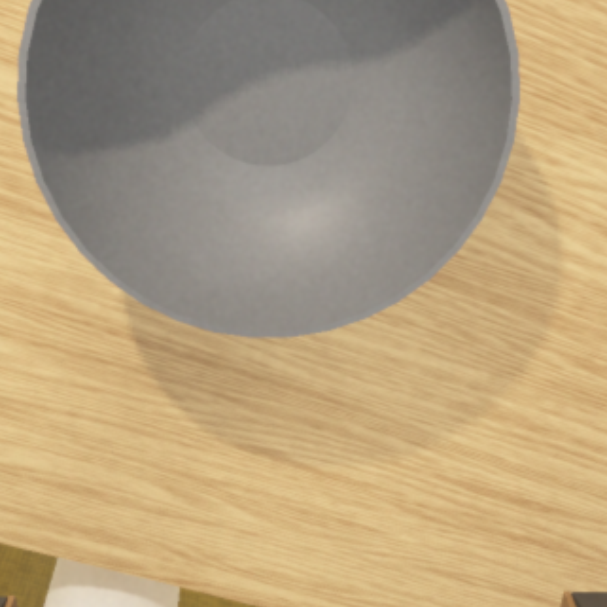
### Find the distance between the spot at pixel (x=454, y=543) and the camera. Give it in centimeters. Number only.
49.3

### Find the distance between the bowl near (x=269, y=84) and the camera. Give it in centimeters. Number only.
36.3

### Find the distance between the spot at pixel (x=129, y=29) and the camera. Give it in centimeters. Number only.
33.9

